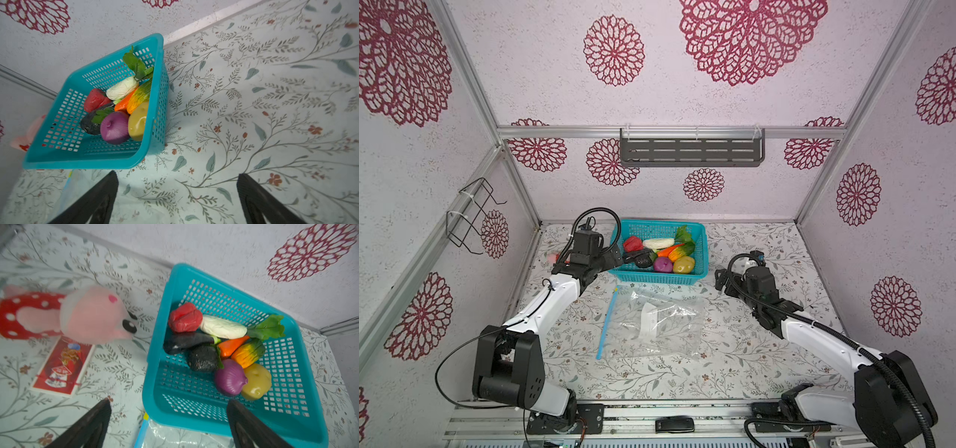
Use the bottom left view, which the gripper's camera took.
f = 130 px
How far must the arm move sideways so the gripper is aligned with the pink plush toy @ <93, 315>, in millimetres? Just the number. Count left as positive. 104
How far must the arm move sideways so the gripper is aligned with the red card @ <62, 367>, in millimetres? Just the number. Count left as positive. 171
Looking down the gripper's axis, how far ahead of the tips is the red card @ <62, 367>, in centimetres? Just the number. 10.1
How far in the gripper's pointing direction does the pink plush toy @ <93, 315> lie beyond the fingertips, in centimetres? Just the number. 10.9
